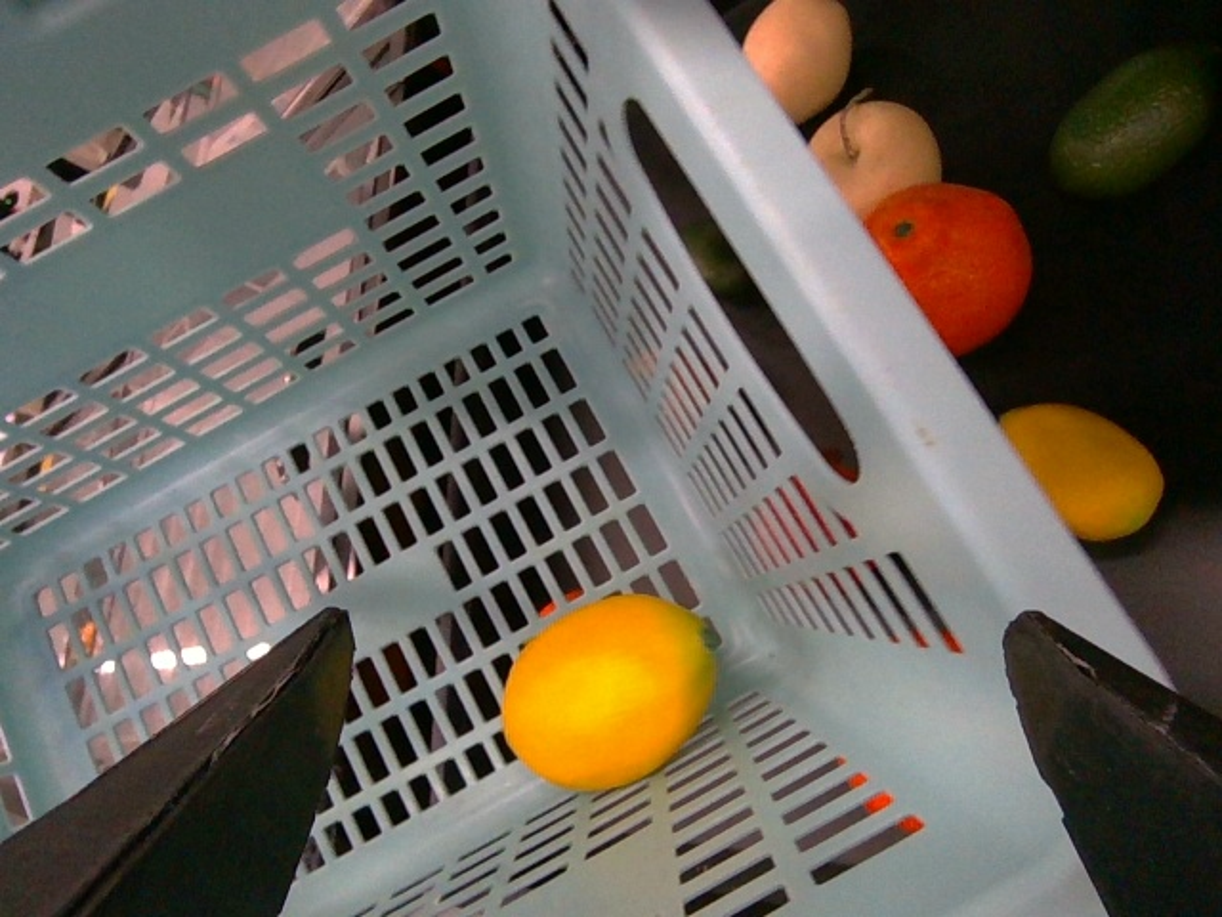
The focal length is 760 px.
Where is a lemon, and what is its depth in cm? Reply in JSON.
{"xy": [608, 690], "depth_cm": 26.8}
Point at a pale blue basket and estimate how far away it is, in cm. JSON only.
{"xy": [384, 251], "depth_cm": 29.4}
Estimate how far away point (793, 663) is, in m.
0.300
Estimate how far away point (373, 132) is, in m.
0.247
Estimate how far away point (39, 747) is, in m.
0.324
